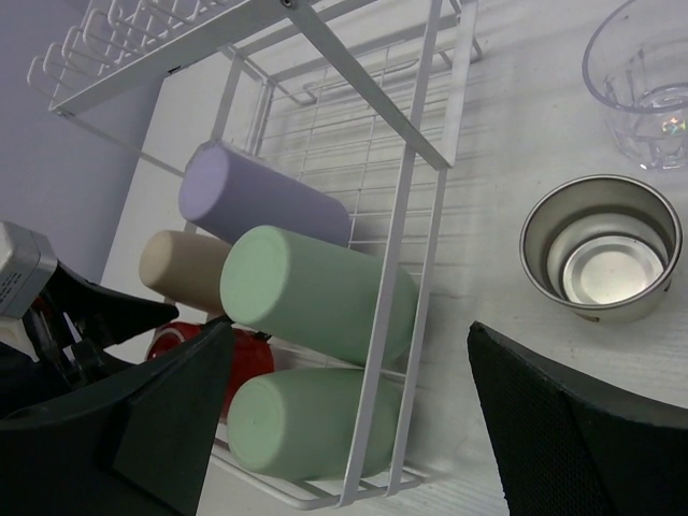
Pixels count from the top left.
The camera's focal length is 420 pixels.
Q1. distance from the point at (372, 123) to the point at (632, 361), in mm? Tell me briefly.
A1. The point at (372, 123) and the point at (632, 361) sit about 326 mm from each other.

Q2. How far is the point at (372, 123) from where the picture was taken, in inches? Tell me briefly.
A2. Measured from the camera, the point at (372, 123) is 17.9 in away.

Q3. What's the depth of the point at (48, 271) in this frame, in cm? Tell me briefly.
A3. The z-distance from the camera to the point at (48, 271) is 22.8 cm.

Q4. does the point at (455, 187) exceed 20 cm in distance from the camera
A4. Yes.

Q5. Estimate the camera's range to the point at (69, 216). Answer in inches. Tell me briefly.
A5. The point at (69, 216) lies at roughly 30.3 in from the camera.

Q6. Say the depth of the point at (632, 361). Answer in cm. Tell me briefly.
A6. From the lens, the point at (632, 361) is about 26.7 cm away.

